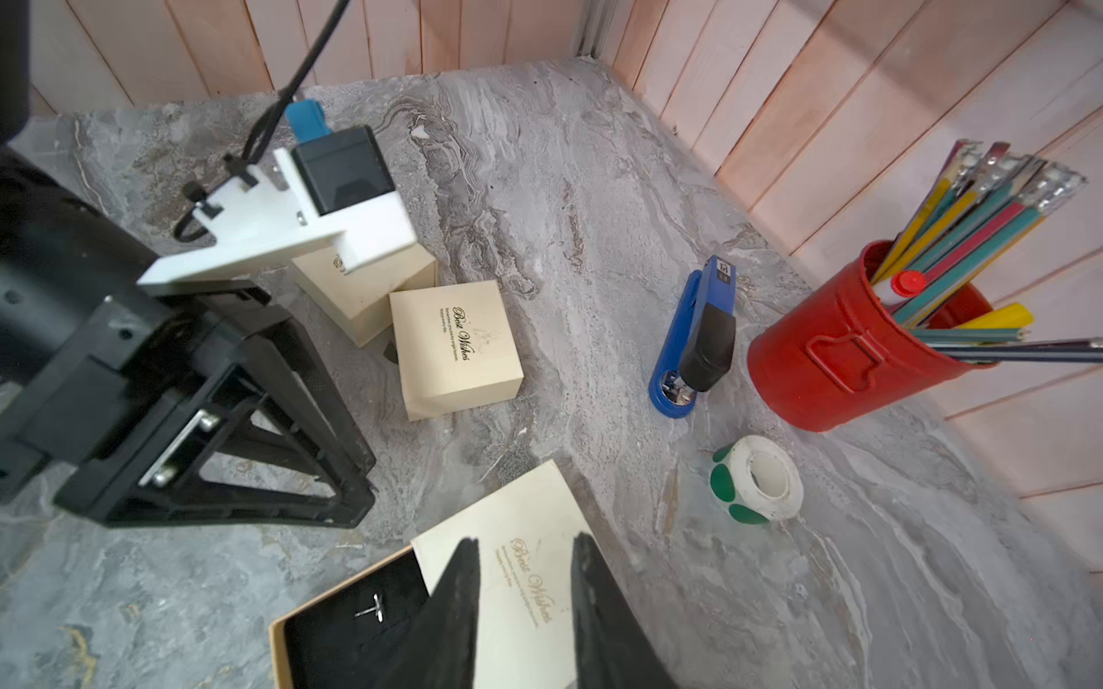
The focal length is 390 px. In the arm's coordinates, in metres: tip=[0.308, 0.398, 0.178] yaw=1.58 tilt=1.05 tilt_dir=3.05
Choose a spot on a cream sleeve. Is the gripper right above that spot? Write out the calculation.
Cream sleeve: pixel (525, 573)
Going straight down, the gripper lands at: (488, 586)
Offset right in the image ≈ 0.019 m
Offset up in the image ≈ 0.006 m
Image right, in the arm's axes = (cos(yaw), sin(yaw)) = (cos(1.58), sin(1.58)) = (-0.009, 1.000)
Image up, in the arm's axes = (-sin(yaw), cos(yaw)) = (-1.000, -0.009)
Move = offset right × image right + offset up × image up = 0.019 × (-0.009, 1.000) + 0.006 × (-1.000, -0.009) = (-0.006, 0.019) m
Goal = tip + move = (0.308, 0.398) + (-0.006, 0.019) = (0.302, 0.417) m
Distance to move = √((-0.006)² + 0.019²) = 0.01992 m
Lined up (within 0.02 m)? 0.01992 < 0.02, so yes
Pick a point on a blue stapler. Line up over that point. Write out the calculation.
Blue stapler: pixel (696, 346)
Going straight down, the gripper lands at: (488, 586)
Offset right in the image ≈ 0.136 m
Offset up in the image ≈ 0.138 m
Image right, in the arm's axes = (cos(yaw), sin(yaw)) = (cos(1.58), sin(1.58)) = (-0.009, 1.000)
Image up, in the arm's axes = (-sin(yaw), cos(yaw)) = (-1.000, -0.009)
Move = offset right × image right + offset up × image up = 0.136 × (-0.009, 1.000) + 0.138 × (-1.000, -0.009) = (-0.139, 0.135) m
Goal = tip + move = (0.308, 0.398) + (-0.139, 0.135) = (0.169, 0.533) m
Distance to move = √((-0.139)² + 0.135²) = 0.194 m
Already lined up (within 0.02 m)? 0.194 ≥ 0.02, so no
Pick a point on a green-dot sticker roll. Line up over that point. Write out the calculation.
Green-dot sticker roll: pixel (758, 476)
Going straight down, the gripper lands at: (488, 586)
Offset right in the image ≈ 0.186 m
Offset up in the image ≈ 0.065 m
Image right, in the arm's axes = (cos(yaw), sin(yaw)) = (cos(1.58), sin(1.58)) = (-0.009, 1.000)
Image up, in the arm's axes = (-sin(yaw), cos(yaw)) = (-1.000, -0.009)
Move = offset right × image right + offset up × image up = 0.186 × (-0.009, 1.000) + 0.065 × (-1.000, -0.009) = (-0.067, 0.185) m
Goal = tip + move = (0.308, 0.398) + (-0.067, 0.185) = (0.241, 0.583) m
Distance to move = √((-0.067)² + 0.185²) = 0.197 m
Already lined up (within 0.02 m)? 0.197 ≥ 0.02, so no
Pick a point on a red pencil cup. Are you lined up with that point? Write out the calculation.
Red pencil cup: pixel (848, 351)
Going straight down, the gripper lands at: (488, 586)
Offset right in the image ≈ 0.232 m
Offset up in the image ≈ 0.130 m
Image right, in the arm's axes = (cos(yaw), sin(yaw)) = (cos(1.58), sin(1.58)) = (-0.009, 1.000)
Image up, in the arm's axes = (-sin(yaw), cos(yaw)) = (-1.000, -0.009)
Move = offset right × image right + offset up × image up = 0.232 × (-0.009, 1.000) + 0.130 × (-1.000, -0.009) = (-0.132, 0.231) m
Goal = tip + move = (0.308, 0.398) + (-0.132, 0.231) = (0.176, 0.629) m
Distance to move = √((-0.132)² + 0.231²) = 0.266 m
Lined up (within 0.02 m)? 0.266 ≥ 0.02, so no
